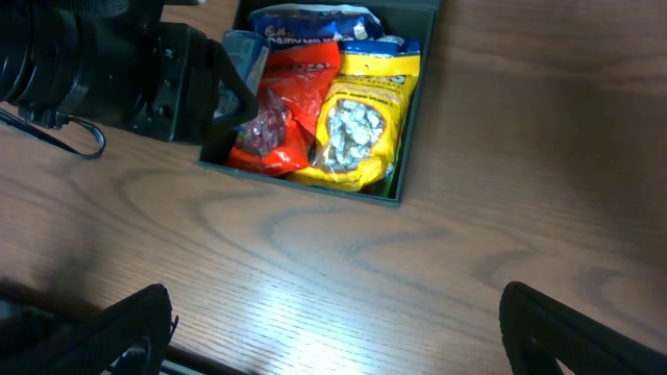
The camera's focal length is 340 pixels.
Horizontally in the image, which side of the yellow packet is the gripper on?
left
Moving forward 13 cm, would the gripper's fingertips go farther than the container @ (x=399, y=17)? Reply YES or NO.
NO
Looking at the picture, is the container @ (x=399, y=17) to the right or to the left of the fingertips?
right
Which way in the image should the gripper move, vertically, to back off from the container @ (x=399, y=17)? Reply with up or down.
down
